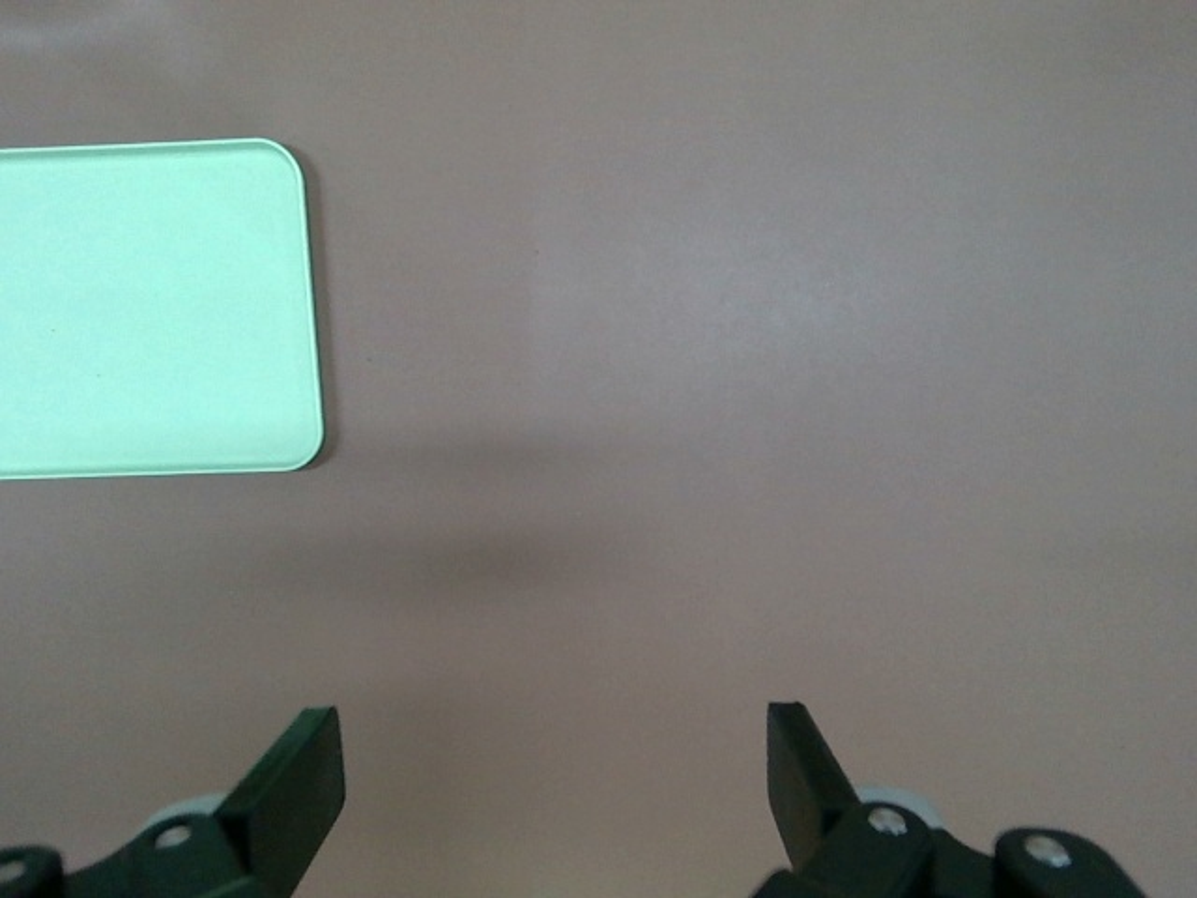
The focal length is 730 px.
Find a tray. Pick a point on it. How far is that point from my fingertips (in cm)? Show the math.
Where the fingertips would meet: pixel (555, 715), depth: about 16.4 cm
Tray: pixel (159, 326), depth: about 59.3 cm
Ahead = object depth - fingertip depth = 59.3 - 16.4 = 42.9 cm
Right of the fingertips: about -35.5 cm
Down from the fingertips: about -16.3 cm
Total distance = sqrt(ahead^2 + right^2 + down^2) = sqrt(42.9^2 + (-35.5)^2 + (-16.3)^2) = 58.0 cm
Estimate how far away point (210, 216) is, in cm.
58.0
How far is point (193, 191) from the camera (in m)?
0.578
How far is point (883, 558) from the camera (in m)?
0.601
